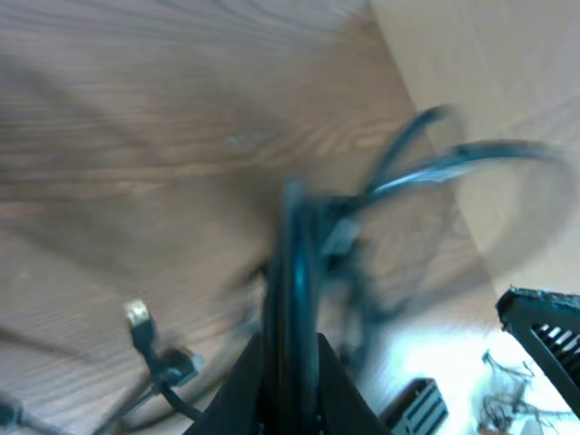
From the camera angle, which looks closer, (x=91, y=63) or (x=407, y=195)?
(x=91, y=63)

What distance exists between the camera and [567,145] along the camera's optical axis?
736 millimetres

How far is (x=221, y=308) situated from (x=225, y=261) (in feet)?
0.181

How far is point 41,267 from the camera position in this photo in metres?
0.344

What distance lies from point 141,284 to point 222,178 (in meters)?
0.169

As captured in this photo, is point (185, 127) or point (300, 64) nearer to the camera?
point (185, 127)

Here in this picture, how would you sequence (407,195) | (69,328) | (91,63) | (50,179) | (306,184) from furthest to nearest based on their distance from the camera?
(407,195) > (306,184) > (91,63) > (50,179) > (69,328)

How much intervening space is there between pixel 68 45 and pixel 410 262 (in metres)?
0.598

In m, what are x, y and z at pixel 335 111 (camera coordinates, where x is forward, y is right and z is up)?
(0.699, 0.080, 0.188)

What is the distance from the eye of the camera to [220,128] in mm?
521

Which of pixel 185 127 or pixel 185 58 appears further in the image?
pixel 185 58

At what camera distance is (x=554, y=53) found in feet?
2.360

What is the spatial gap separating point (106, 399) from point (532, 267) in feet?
2.719

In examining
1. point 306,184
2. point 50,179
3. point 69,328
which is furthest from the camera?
point 306,184

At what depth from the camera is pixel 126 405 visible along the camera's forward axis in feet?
1.155

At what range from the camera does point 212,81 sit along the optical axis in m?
0.536

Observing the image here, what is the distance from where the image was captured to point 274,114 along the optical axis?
596 millimetres

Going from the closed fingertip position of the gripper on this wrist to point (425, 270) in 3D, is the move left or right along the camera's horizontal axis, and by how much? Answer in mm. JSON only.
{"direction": "right", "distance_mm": 252}

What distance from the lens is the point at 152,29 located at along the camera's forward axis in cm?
50.2

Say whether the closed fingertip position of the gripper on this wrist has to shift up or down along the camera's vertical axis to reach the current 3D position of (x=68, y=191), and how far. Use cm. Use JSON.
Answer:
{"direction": "up", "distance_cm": 5.9}

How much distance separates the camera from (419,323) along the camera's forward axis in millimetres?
663

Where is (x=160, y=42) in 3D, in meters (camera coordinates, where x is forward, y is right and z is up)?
(0.502, -0.167, 0.225)

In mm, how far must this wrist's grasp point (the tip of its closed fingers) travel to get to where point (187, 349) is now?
341

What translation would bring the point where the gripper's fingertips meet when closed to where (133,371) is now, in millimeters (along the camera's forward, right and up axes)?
(270, -145, -110)

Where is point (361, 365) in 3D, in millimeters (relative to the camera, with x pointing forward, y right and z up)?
(550, 101, -208)

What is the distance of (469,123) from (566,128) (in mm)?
176

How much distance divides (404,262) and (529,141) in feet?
1.210
